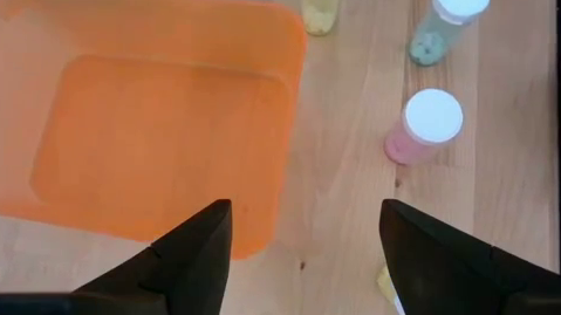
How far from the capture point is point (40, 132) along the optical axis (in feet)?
0.840

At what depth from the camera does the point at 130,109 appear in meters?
0.257

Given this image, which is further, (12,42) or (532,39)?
(532,39)

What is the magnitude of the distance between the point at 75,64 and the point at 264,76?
137 millimetres

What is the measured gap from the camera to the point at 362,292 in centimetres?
22.4

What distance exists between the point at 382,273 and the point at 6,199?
24.7 cm

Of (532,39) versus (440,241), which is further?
(532,39)

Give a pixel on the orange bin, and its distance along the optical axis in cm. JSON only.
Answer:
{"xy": [114, 116], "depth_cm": 25.7}

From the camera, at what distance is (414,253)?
86 mm

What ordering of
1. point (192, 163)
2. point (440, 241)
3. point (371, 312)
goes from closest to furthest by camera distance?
point (440, 241) → point (371, 312) → point (192, 163)

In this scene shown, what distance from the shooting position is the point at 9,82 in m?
0.238

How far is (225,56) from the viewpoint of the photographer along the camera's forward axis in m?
0.246

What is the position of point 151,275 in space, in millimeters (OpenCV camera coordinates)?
(-22, 20, 64)

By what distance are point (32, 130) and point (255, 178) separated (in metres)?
0.161

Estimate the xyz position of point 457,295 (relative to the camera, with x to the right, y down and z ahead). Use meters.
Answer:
(0.032, 0.025, 0.069)

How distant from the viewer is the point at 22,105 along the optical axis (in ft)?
0.840

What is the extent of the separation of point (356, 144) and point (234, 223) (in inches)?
3.60

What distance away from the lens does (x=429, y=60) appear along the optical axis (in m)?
0.246
